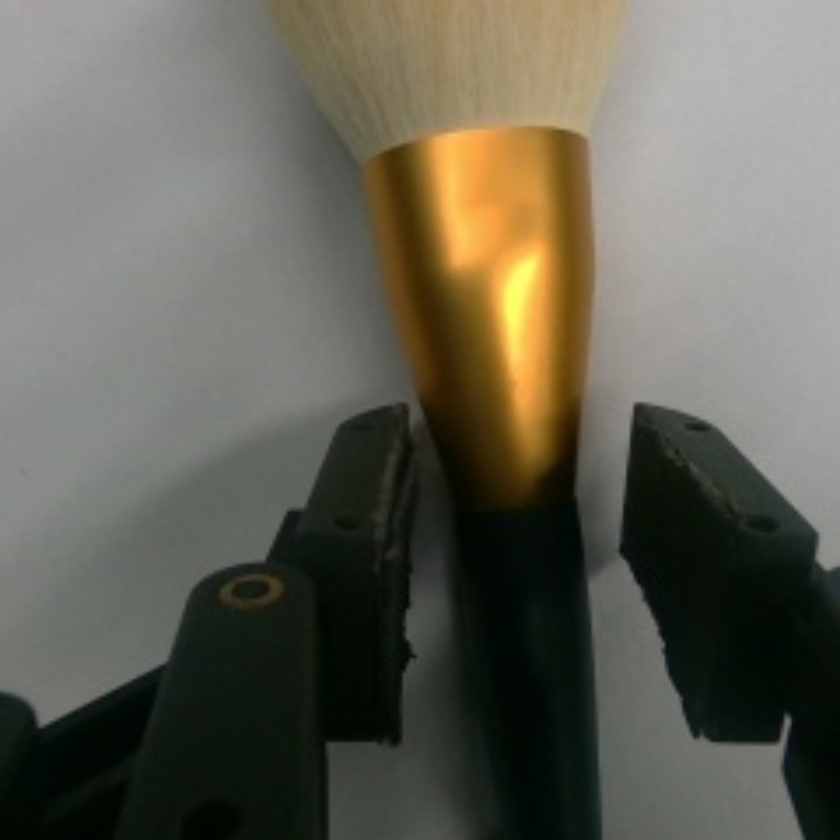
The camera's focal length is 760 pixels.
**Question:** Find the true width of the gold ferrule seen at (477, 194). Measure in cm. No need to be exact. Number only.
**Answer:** 2

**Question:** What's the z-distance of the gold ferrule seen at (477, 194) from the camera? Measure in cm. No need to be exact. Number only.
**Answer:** 8

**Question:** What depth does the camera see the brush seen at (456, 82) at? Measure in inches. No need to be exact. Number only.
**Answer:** 3

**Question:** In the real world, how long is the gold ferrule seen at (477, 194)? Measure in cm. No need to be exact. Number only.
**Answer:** 4

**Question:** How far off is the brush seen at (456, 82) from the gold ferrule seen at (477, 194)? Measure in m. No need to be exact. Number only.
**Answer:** 0.01

